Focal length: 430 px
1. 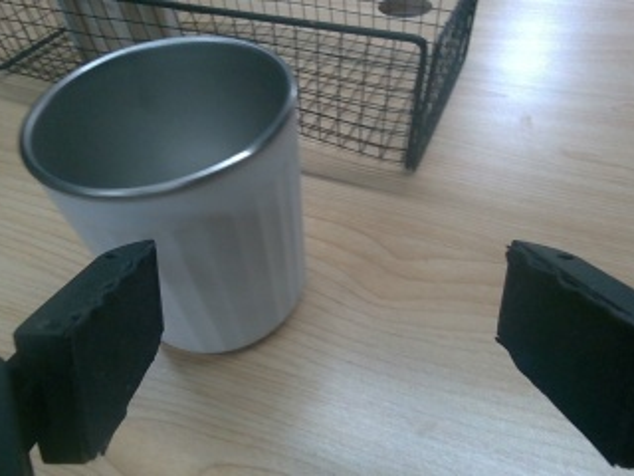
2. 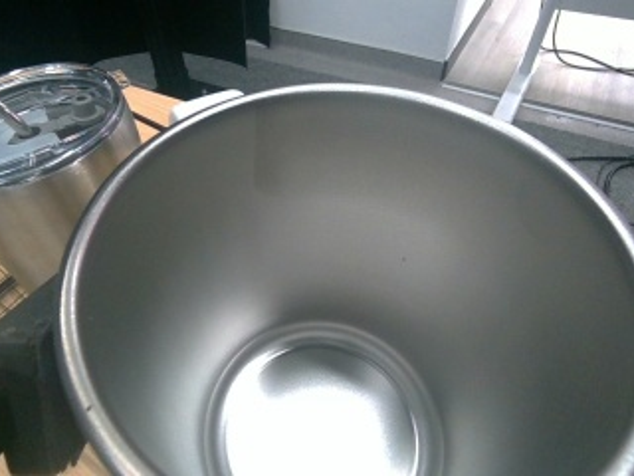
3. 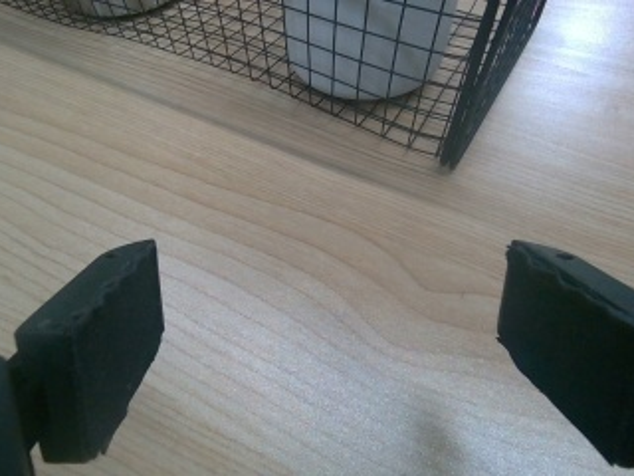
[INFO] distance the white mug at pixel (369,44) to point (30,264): 16.7cm
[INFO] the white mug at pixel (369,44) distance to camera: 19.0cm
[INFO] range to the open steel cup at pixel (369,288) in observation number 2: 12.0cm
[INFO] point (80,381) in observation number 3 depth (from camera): 6.2cm
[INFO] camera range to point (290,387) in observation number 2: 12.0cm
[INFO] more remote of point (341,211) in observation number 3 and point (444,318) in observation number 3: Point (341,211) in observation number 3
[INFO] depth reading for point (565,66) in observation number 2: 173.4cm
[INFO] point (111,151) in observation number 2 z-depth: 18.3cm
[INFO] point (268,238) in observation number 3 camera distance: 17.0cm
